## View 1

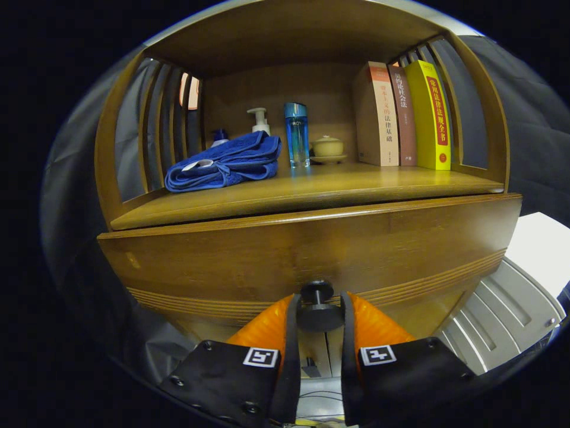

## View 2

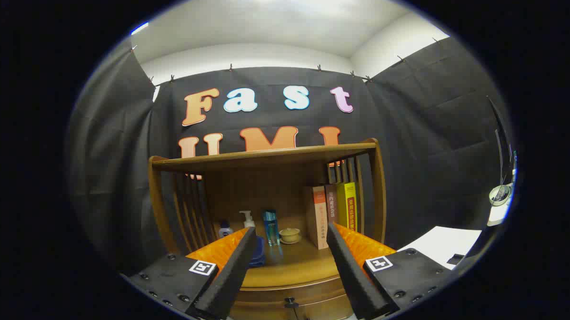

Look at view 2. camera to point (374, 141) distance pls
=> 38 cm.
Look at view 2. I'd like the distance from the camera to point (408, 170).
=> 103 cm.
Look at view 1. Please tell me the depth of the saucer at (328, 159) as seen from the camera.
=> 41 cm.
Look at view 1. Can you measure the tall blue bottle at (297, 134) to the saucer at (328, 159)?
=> 10 cm.
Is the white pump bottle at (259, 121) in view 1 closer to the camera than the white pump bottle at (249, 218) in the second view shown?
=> Yes.
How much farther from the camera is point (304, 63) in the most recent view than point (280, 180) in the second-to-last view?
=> 145 cm.
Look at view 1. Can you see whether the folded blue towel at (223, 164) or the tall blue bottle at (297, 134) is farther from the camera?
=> The tall blue bottle.
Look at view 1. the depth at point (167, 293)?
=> 18 cm.
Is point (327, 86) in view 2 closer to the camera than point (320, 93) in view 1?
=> No.
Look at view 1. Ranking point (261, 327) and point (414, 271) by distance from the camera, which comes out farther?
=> Point (414, 271).
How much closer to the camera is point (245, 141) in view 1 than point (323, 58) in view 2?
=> 156 cm.
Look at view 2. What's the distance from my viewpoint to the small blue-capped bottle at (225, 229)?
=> 55 cm.
